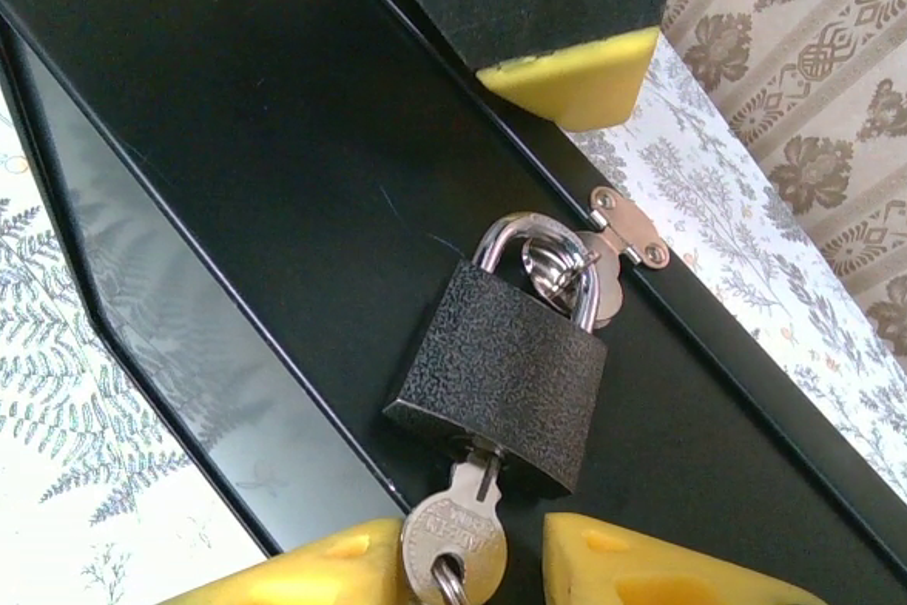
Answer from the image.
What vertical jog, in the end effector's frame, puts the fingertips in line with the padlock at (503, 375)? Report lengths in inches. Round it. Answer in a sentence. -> Shift 1 in up.
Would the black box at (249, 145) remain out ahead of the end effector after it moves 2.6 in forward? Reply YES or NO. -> NO
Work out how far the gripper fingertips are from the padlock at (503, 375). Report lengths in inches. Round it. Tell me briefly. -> About 1 in.
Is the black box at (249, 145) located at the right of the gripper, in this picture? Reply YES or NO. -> NO
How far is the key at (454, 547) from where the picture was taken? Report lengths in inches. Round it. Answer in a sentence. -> The key at (454, 547) sits about 3 in away.
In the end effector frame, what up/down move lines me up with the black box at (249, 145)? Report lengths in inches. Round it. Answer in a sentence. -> Jog 2 in up.
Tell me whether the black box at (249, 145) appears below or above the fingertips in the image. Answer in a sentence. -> The black box at (249, 145) appears above the fingertips in the image.
